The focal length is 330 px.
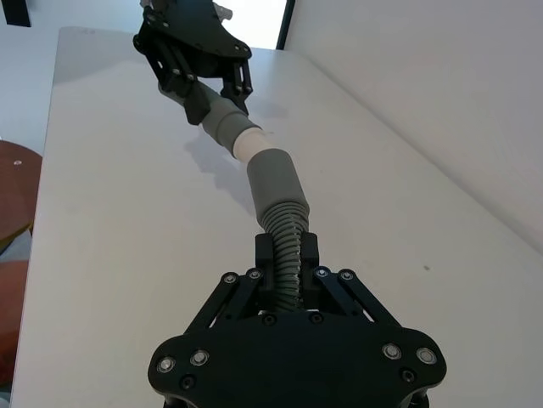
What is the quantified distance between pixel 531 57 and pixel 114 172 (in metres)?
0.502

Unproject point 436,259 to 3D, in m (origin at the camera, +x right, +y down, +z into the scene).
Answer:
(0.171, 0.058, 0.348)

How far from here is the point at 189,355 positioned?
0.357 feet

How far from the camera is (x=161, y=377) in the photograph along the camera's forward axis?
3.97 inches

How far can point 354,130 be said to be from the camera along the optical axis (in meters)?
0.539

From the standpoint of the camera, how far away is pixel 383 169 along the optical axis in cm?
45.7

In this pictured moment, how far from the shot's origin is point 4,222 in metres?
0.676

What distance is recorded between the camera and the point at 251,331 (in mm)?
115

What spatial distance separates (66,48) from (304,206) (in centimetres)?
59.4

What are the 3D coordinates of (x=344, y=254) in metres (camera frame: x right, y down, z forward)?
(0.072, 0.051, 0.334)

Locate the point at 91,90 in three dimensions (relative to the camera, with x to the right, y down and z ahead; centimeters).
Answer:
(-25.8, -16.1, 46.9)

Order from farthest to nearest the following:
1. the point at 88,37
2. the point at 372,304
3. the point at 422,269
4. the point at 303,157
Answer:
the point at 88,37, the point at 303,157, the point at 422,269, the point at 372,304

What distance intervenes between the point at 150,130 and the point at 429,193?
0.367 meters

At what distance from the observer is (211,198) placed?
34.3 centimetres

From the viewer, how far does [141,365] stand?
0.683 ft

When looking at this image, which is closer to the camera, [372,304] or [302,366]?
[302,366]

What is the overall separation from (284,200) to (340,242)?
0.179 m

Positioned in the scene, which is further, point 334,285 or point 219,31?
point 219,31

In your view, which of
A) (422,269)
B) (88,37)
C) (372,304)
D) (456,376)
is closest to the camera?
(372,304)

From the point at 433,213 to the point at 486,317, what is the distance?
0.447 ft

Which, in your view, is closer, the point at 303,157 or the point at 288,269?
the point at 288,269

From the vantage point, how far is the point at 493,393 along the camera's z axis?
251 mm

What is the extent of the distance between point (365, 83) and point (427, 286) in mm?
488
